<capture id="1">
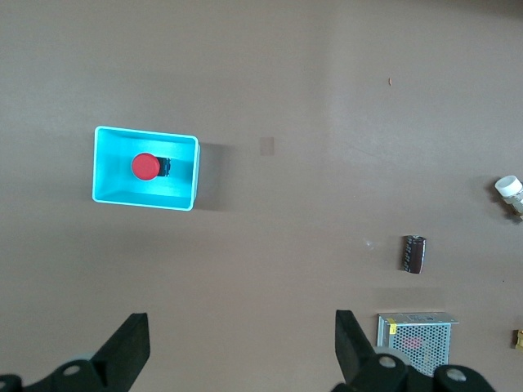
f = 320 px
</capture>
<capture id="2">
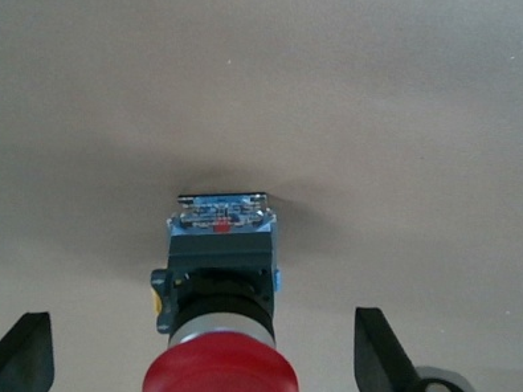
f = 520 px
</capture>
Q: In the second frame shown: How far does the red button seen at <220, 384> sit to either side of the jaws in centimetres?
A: right: 0.6
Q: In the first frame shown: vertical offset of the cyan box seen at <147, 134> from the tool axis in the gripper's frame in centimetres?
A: up: 13.1
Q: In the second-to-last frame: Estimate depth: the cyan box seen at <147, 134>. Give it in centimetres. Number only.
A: 46.3
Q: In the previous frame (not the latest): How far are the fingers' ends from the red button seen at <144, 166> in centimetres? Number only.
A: 33.9
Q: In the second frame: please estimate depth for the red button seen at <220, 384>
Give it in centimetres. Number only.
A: 12.2
